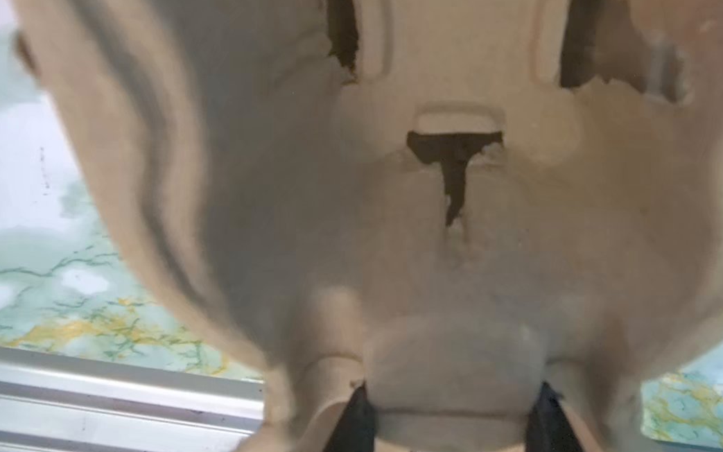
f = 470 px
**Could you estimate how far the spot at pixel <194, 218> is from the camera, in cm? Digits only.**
7.9

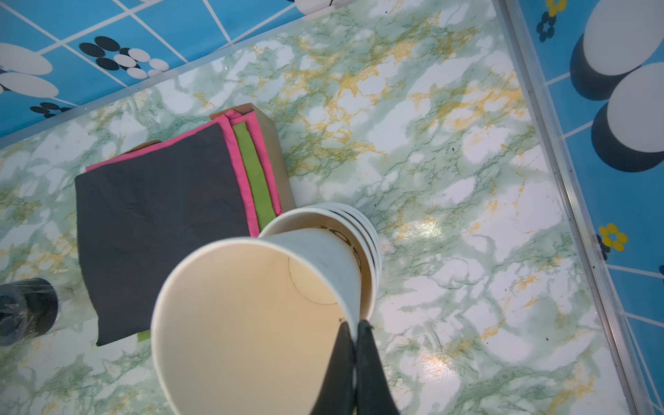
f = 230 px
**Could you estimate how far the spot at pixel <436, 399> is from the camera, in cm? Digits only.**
28.3

